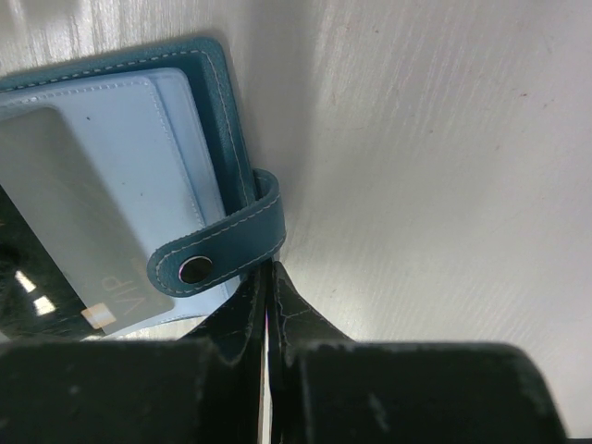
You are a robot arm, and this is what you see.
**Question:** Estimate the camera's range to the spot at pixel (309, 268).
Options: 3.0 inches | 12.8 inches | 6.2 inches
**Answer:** 6.2 inches

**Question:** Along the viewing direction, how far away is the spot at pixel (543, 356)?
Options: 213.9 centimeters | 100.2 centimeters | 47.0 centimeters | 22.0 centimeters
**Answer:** 22.0 centimeters

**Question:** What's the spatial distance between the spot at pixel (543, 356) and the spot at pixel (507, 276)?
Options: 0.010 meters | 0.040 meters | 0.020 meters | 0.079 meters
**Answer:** 0.079 meters

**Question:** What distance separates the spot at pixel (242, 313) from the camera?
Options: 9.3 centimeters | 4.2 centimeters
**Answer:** 9.3 centimeters

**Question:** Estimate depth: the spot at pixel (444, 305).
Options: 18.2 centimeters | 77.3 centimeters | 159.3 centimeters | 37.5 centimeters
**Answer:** 18.2 centimeters

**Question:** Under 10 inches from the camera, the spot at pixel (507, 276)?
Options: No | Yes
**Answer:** Yes

